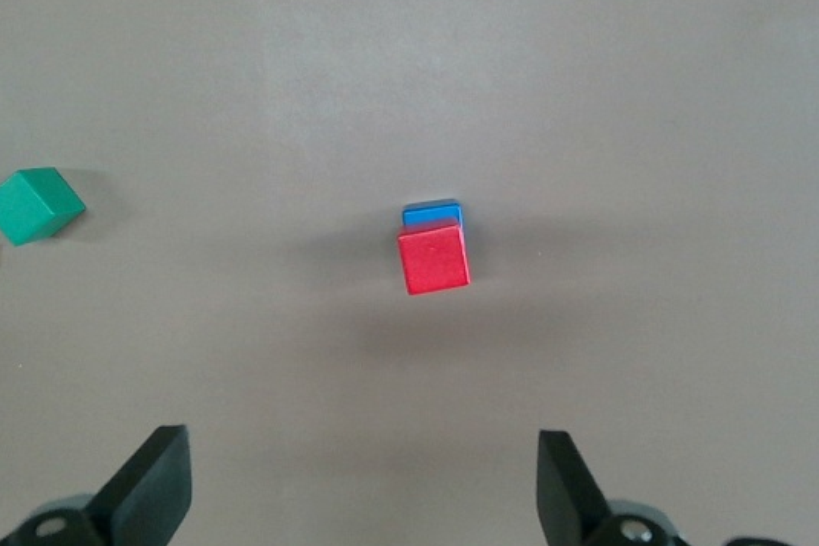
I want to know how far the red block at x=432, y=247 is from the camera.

Its depth is about 18.0 in.

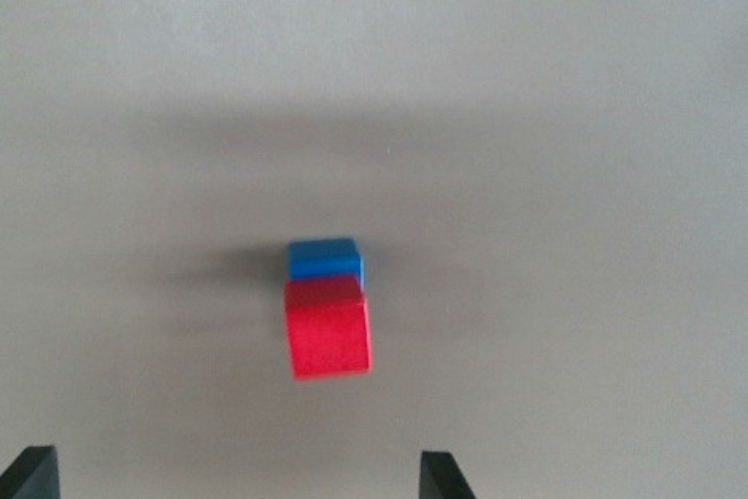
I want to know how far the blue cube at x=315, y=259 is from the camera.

Its depth is about 16.4 in.

